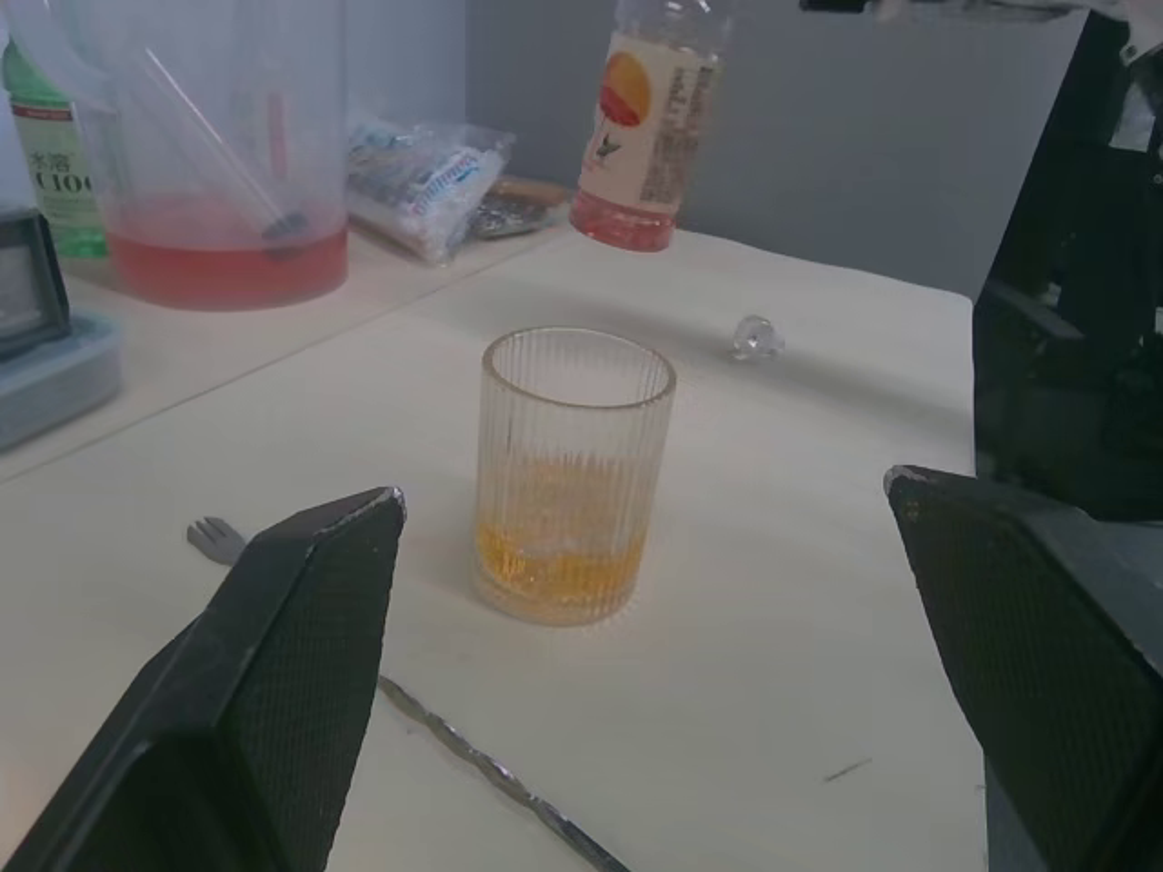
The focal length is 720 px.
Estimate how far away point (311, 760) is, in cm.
6.9
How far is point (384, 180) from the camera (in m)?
0.601
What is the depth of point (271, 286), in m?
0.464
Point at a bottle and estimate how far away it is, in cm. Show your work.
Location: (660, 80)
Edge pixels: (599, 106), (702, 129)
Apparent span = sqrt((702 - 599)^2 + (129 - 106)^2) = 106 px
Physical span ≈ 5.8 cm
Distance from the camera = focal length * physical span / apparent span = 720 * 5.8 / 106 = 39.4 cm
